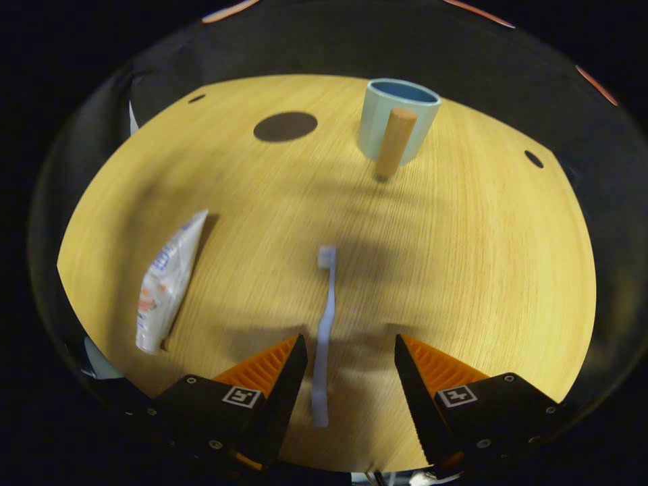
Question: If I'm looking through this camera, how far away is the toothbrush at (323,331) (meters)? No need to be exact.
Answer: 0.16 m

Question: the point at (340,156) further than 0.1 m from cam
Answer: yep

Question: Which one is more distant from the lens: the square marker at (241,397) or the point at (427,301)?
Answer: the point at (427,301)

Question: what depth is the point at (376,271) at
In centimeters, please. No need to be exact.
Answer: 18 cm

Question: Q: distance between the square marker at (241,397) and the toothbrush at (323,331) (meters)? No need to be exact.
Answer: 0.10 m

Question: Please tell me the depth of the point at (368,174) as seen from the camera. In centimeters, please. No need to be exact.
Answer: 23 cm

